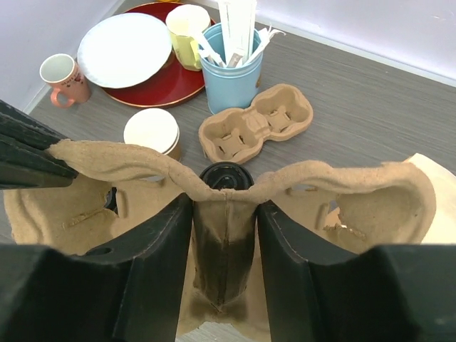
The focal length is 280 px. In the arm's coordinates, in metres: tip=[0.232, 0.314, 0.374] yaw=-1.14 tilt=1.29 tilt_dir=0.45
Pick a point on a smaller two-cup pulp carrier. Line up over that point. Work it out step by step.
Smaller two-cup pulp carrier: at (255, 122)
Where the gripper would land: (223, 204)
Error right in the picture ≈ 0.031 m
Error up in the picture ≈ 0.241 m
Picture right, in the arm's axes = (cos(yaw), sin(yaw)) = (cos(-1.14), sin(-1.14)) = (0.418, -0.909)
Picture up, in the arm's axes = (-sin(yaw), cos(yaw)) = (0.909, 0.418)
Move = error right * picture right + error up * picture up = 0.031 * (0.418, -0.909) + 0.241 * (0.909, 0.418) = (0.232, 0.073) m
Goal = tip + move = (0.232, 0.314) + (0.232, 0.073) = (0.464, 0.387) m
Length of the move = sqrt(0.232^2 + 0.073^2) = 0.243 m
Lined up already (within 0.02 m)? 0.243 >= 0.02, so no
